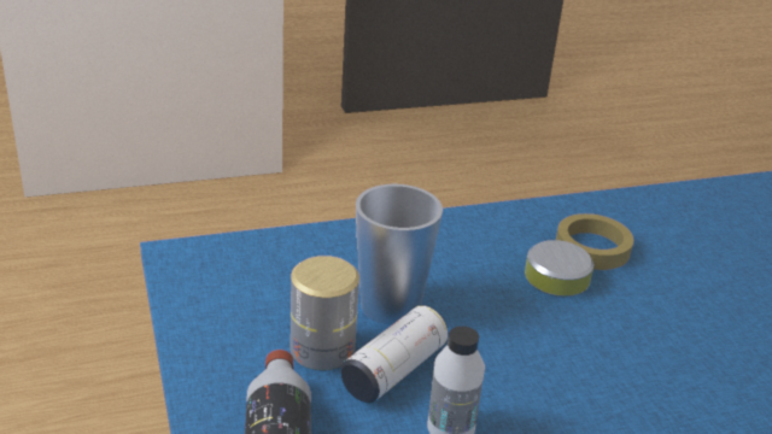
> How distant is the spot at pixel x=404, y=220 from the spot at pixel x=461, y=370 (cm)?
around 26.6 centimetres
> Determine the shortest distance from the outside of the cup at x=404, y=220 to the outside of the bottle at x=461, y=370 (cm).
around 14.0 centimetres
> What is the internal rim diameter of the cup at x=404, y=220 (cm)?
around 9.1 centimetres
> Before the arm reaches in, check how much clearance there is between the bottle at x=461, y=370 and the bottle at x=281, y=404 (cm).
around 12.3 centimetres
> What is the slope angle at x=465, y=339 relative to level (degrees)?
around 2°
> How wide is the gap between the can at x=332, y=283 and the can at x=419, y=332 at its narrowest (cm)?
around 1.8 centimetres
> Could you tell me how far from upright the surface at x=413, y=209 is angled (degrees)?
around 5°
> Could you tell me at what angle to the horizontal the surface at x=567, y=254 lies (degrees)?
around 0°
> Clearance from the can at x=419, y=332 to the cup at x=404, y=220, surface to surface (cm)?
around 1.7 centimetres
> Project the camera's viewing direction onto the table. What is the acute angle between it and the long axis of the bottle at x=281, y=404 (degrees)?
around 7°
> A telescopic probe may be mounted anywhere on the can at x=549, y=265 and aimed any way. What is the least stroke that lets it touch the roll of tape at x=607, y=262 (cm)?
around 0.5 centimetres
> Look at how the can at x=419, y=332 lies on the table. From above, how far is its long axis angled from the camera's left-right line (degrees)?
around 52°
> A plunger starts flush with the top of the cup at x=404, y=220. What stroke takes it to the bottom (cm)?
around 14.3 centimetres
